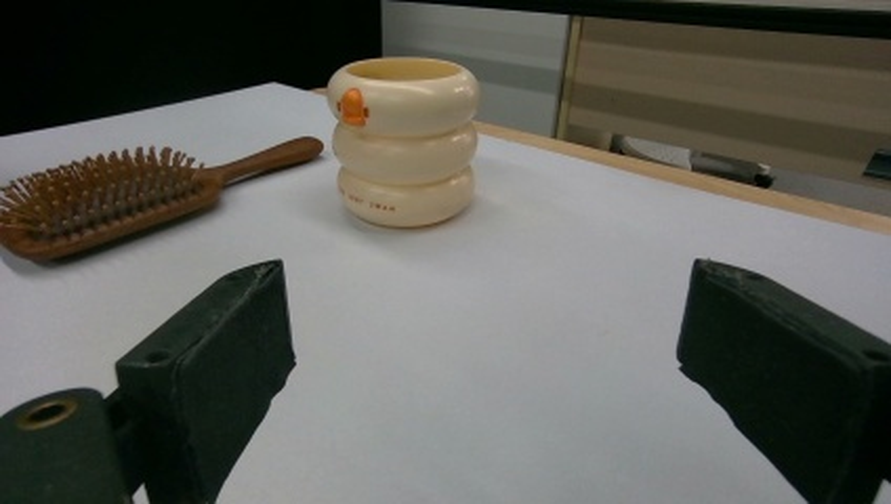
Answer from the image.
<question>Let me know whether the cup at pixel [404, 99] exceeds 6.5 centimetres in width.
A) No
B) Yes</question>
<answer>B</answer>
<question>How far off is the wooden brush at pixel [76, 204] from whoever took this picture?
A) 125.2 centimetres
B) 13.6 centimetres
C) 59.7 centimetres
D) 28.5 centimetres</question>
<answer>D</answer>
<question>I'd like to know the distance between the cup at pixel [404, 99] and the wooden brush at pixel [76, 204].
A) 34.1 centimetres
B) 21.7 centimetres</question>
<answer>B</answer>
